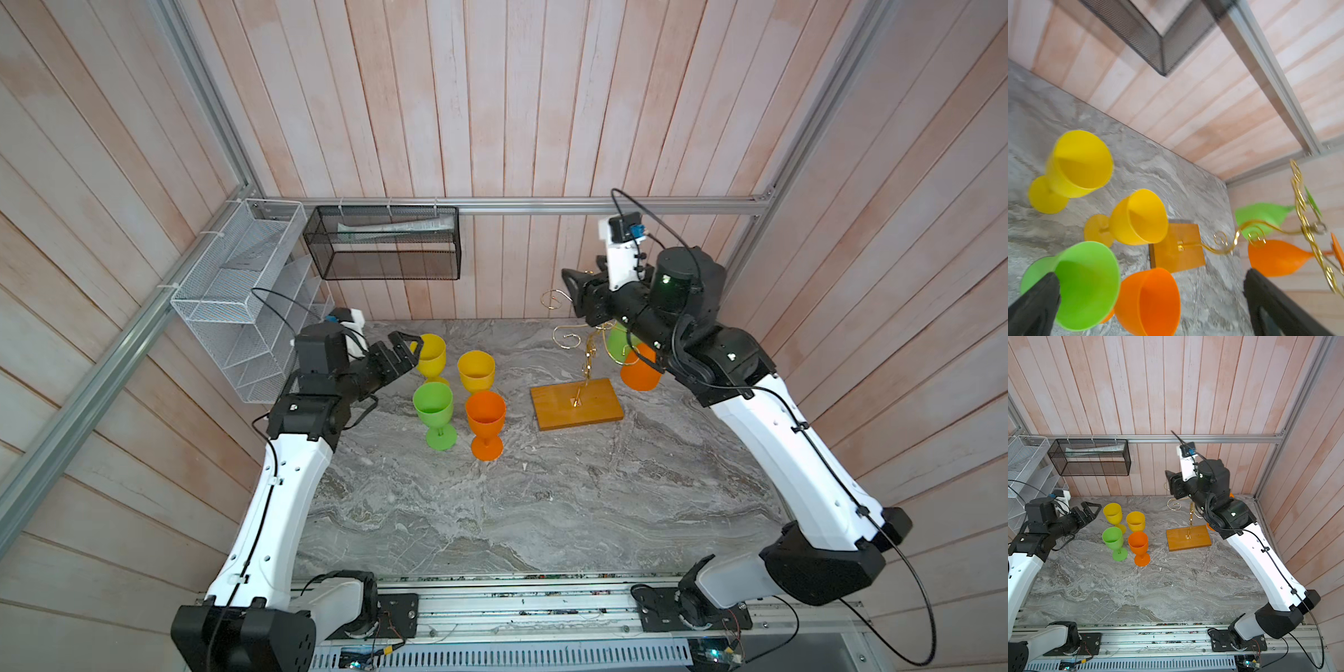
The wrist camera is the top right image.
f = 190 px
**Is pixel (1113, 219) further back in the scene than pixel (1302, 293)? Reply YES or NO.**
NO

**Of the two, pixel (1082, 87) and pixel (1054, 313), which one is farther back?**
pixel (1082, 87)

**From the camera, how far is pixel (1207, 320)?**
around 55.0 cm

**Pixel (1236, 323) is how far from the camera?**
around 65.0 cm

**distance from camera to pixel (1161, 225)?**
around 32.7 cm

